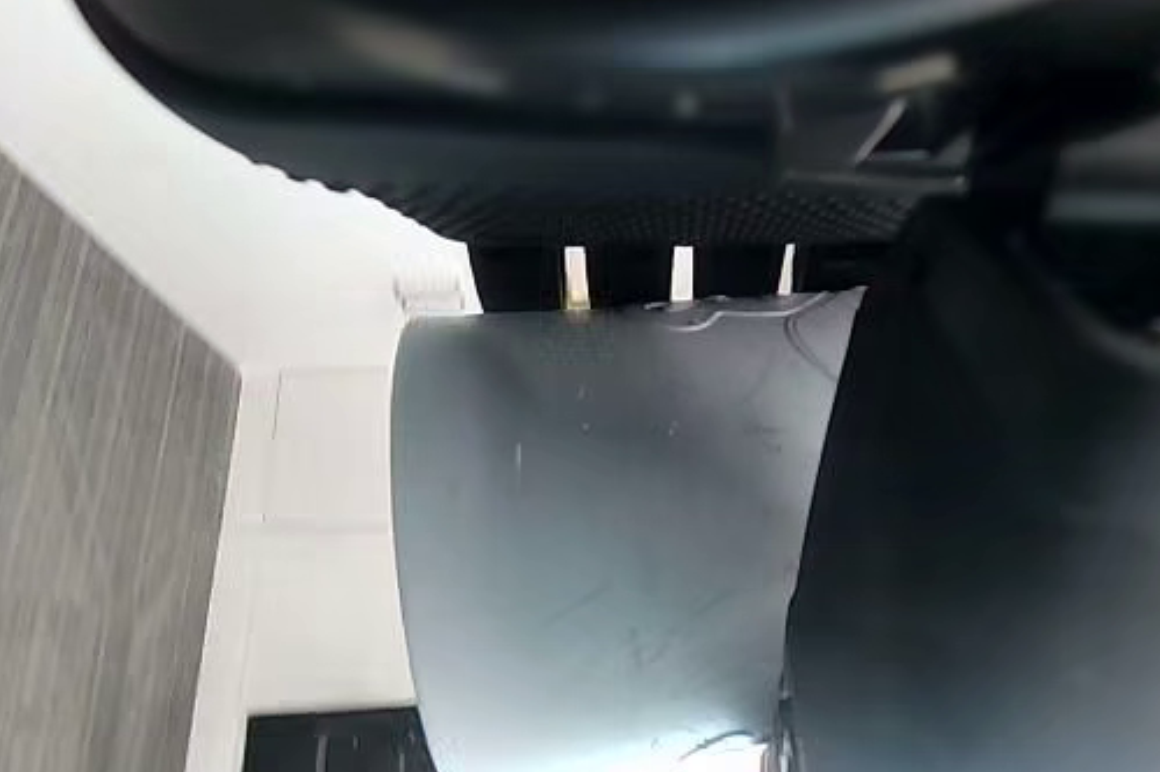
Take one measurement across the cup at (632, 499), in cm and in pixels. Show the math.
True span ≈ 5.8 cm
Edge pixels: (621, 310), (648, 762)
Apparent span = sqrt((648 - 621)^2 + (762 - 310)^2) = 453 px
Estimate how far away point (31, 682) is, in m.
1.02
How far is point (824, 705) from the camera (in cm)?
6.6
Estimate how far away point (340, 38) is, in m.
0.04
